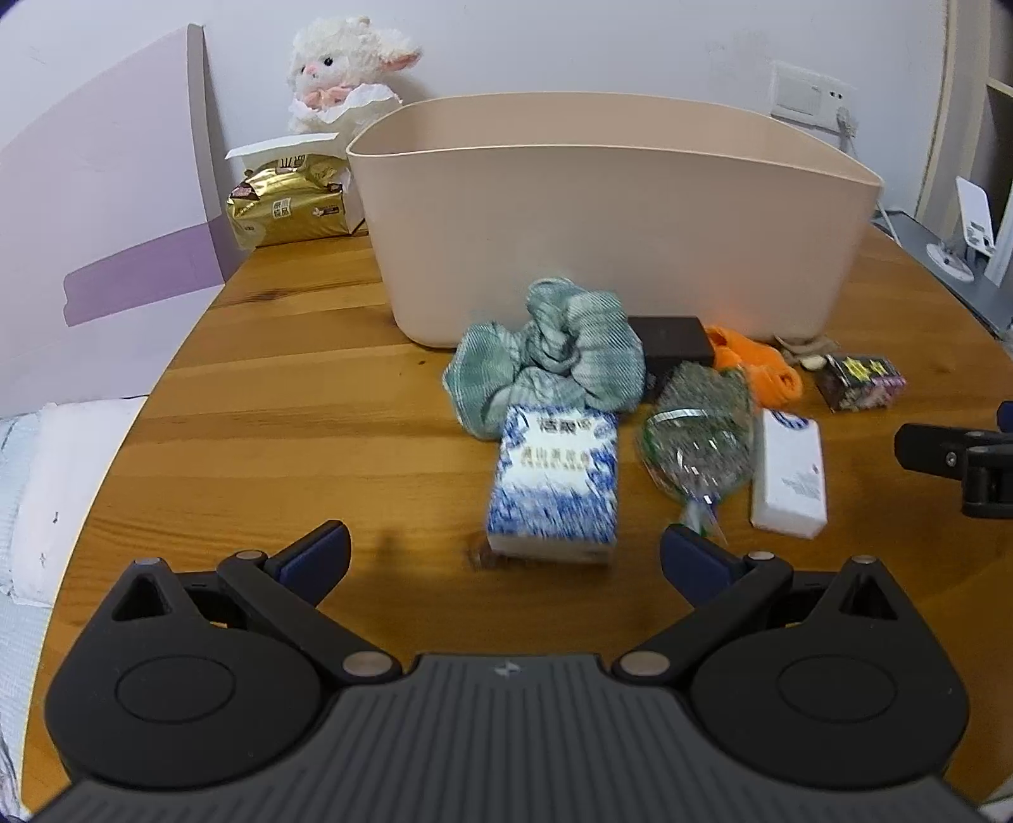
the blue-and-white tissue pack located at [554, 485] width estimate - 4.7 centimetres
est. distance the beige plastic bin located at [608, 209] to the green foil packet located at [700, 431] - 10.5 centimetres
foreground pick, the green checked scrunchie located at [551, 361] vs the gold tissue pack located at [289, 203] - the green checked scrunchie
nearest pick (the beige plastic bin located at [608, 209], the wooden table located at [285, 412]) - the beige plastic bin
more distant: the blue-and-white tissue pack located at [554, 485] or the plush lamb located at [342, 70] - the plush lamb
